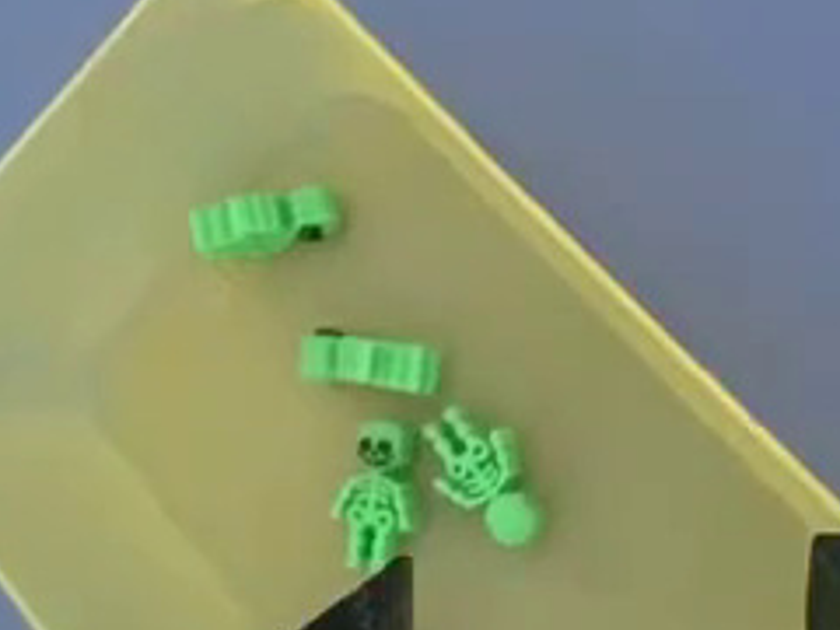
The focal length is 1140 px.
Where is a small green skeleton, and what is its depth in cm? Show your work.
Location: (481, 484)
Endpoints: (455, 408), (504, 543)
Size in the image = √((504 − 455)² + (543 − 408)²) = 144 px
Actual size ≈ 3.2 cm
Depth = focal length × actual size ÷ size in the image = 1140 × 3.2 ÷ 144 = 25.3 cm
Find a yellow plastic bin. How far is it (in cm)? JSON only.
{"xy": [124, 442], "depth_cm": 29.0}
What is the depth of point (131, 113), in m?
0.24
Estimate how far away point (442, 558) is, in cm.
26.7
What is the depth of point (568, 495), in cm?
26.0
